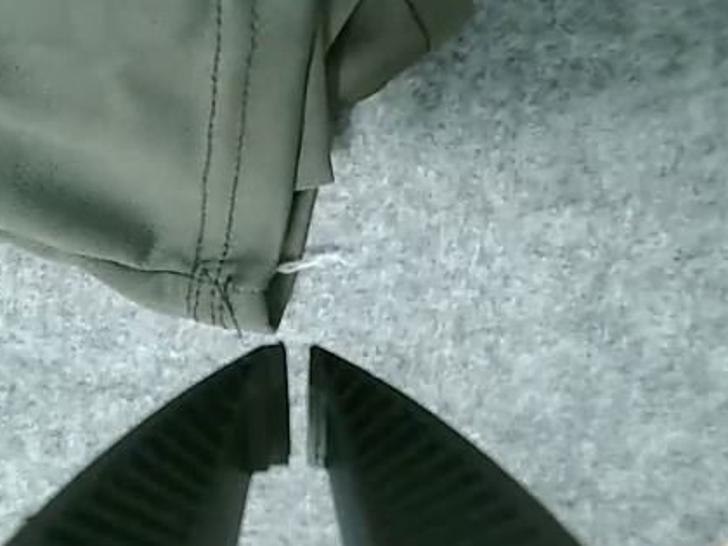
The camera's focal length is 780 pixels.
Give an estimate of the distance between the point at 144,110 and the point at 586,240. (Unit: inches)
They're about 4.1 in apart.

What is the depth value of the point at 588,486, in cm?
21.3 cm, roughly.

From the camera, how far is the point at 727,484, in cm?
Somewhere near 20.9 cm.

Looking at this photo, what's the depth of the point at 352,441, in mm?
The depth is 110 mm.

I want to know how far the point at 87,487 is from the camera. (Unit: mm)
95 mm from the camera.

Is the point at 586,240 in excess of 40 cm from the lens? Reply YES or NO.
NO

